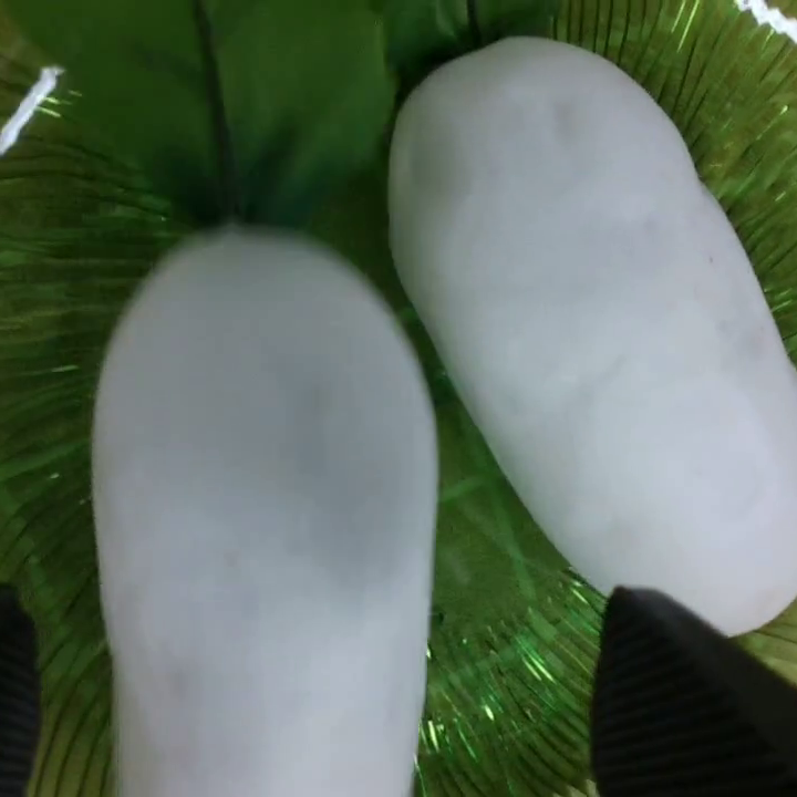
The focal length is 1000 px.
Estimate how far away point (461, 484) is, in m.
0.213
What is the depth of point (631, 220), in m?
0.162
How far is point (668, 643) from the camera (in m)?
0.099
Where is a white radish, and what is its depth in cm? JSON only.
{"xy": [577, 275], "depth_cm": 16.2}
